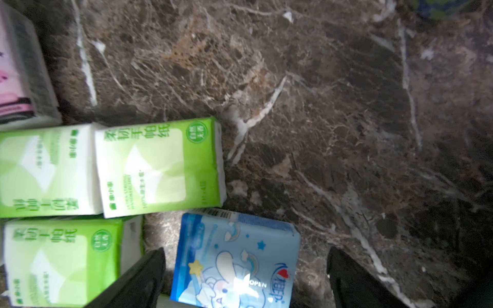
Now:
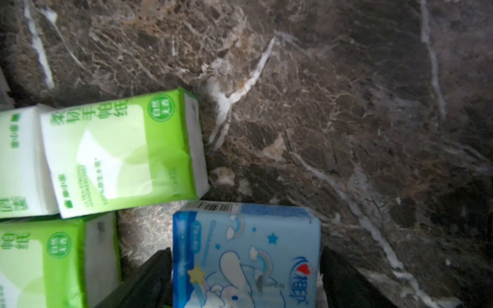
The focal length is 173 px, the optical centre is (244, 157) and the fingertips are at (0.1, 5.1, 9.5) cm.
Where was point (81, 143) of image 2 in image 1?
[129, 157]
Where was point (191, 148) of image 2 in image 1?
[218, 166]
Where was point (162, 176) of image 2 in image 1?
[194, 187]
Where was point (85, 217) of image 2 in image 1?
[123, 218]
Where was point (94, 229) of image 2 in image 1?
[128, 229]
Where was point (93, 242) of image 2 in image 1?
[127, 240]
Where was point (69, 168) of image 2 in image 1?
[116, 176]
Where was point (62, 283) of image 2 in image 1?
[102, 273]
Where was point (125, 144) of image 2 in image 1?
[165, 160]
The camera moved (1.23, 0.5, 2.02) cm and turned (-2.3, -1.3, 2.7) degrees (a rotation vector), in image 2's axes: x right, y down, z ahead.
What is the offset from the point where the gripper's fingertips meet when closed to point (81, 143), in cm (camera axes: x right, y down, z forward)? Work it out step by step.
Same point in image 1: (129, 157)
Lens distortion: small
Corrected for the turn = (129, 157) rotated by (2.3, 1.3, -2.7) degrees = (135, 155)
Disparity in x = 135 − 81 = 54 px
Pixels from centre = 135 − 244 = -109 px
Depth = (focal length × move right − pixels from centre × move ahead) / disparity = (173 × 1.23 − (-109) × 2.02) / 54 = (212.79 − (-220.18)) / 54 = 432.97 / 54 = 8.0 cm
Right of the camera = (x − centre x) × depth / focal length = (81 − 244) × 8.0 / 173 = -7.5 cm
Down from the camera = (y − centre y) × depth / focal length = (143 − 157) × 8.0 / 173 = -0.6 cm
From the fingertips = (right, down, depth) − fingertips = (-7.5, -0.6, 8.0) − (0.1, 5.1, 9.5) = (-7.6, -5.7, -1.5) cm
Between the fingers? no
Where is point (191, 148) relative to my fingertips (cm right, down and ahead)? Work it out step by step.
Same point in image 1: (218, 166)
Lens distortion: small
Corrected for the turn = (218, 166) rotated by (2.3, 1.3, -2.7) degrees = (222, 160)
Disparity in x = 222 − 191 = 31 px
Pixels from centre = 222 − 244 = -22 px
Depth = (focal length × move right − pixels from centre × move ahead) / disparity = (173 × 1.23 − (-22) × 2.02) / 31 = (212.79 − (-44.44)) / 31 = 257.23 / 31 = 8.3 cm
Right of the camera = (x − centre x) × depth / focal length = (191 − 244) × 8.3 / 173 = -2.5 cm
Down from the camera = (y − centre y) × depth / focal length = (148 − 157) × 8.3 / 173 = -0.4 cm
From the fingertips = (right, down, depth) − fingertips = (-2.5, -0.4, 8.3) − (0.1, 5.1, 9.5) = (-2.6, -5.5, -1.2) cm
Between the fingers? no
